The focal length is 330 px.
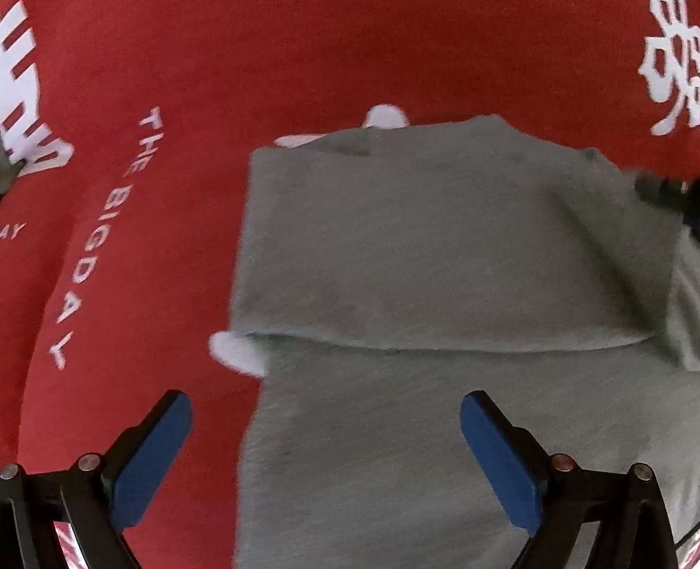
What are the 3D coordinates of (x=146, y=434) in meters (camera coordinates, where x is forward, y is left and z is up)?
(0.074, 0.057, -0.042)

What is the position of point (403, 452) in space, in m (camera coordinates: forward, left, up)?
(0.145, -0.027, -0.081)

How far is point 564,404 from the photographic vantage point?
5.92 inches

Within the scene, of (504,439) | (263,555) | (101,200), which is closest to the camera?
(504,439)

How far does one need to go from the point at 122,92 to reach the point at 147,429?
0.35 m

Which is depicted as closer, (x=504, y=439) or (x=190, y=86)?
(x=504, y=439)

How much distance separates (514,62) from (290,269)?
237mm

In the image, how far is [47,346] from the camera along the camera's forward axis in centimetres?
19.8

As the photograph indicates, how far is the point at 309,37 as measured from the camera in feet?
0.67

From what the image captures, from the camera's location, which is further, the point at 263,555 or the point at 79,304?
the point at 79,304

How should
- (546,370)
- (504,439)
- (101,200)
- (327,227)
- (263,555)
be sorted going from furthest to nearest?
(101,200) > (327,227) > (546,370) > (263,555) > (504,439)

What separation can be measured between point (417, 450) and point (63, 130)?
0.52 metres

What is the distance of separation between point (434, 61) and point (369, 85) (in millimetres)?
59

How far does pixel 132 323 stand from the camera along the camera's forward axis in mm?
196

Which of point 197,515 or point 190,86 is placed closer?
point 197,515

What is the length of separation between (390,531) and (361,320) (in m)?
0.11

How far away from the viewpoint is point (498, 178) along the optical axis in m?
0.22

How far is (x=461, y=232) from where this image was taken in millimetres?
199

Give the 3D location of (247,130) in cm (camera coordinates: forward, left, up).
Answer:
(27.3, 9.2, 14.4)

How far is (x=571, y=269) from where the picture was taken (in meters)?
0.19

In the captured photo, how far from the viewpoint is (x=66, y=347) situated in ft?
0.63

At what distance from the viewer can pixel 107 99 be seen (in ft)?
0.82

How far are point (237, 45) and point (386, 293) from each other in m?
0.23
